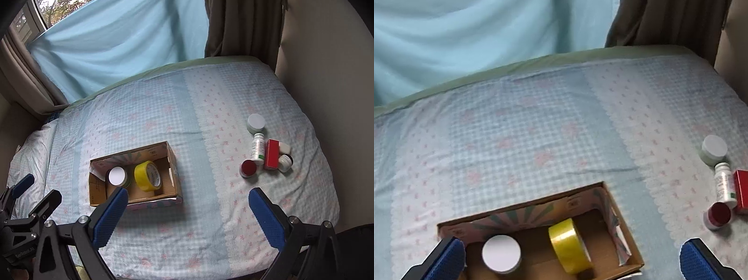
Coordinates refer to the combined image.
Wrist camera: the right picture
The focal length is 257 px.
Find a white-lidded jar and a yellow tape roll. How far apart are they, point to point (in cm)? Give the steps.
White-lidded jar: pixel (502, 254), depth ≈ 41.9 cm
Yellow tape roll: pixel (569, 251), depth ≈ 38.9 cm
Difference in the image plane ≈ 12.1 cm
Depth difference = 41.9 - 38.9 = 3.0 cm
Total distance = sqrt(difference in the image plane^2 + depth difference^2) = sqrt(12.1^2 + 3.0^2) = 12.5 cm
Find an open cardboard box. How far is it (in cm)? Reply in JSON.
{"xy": [626, 241], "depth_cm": 40.2}
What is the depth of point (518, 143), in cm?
62.3
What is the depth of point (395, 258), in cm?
44.5
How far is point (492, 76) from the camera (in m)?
0.774
